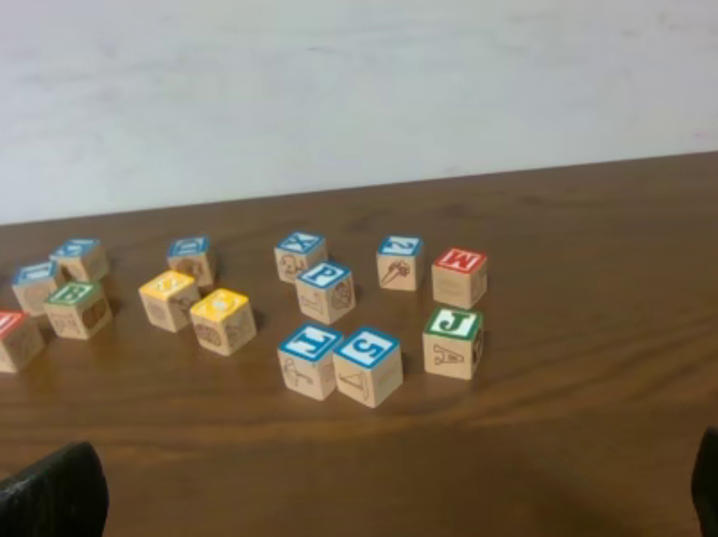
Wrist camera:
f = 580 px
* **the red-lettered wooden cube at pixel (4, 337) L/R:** left
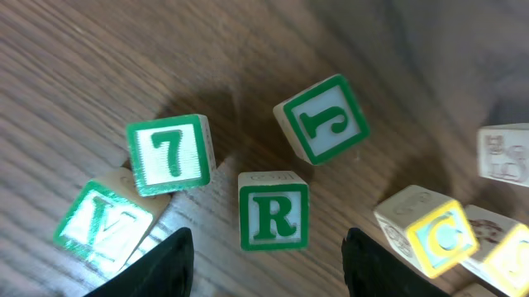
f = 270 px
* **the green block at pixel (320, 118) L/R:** right
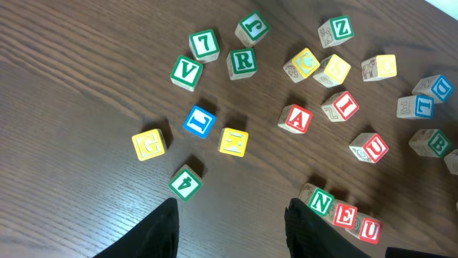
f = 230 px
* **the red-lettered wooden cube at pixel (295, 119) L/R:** right
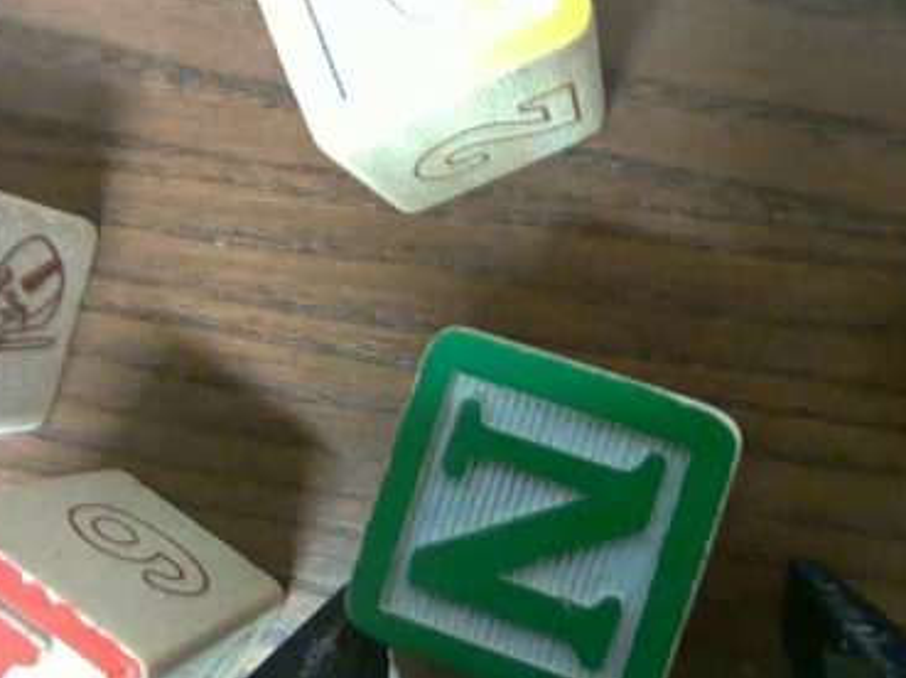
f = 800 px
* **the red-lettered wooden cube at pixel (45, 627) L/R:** left
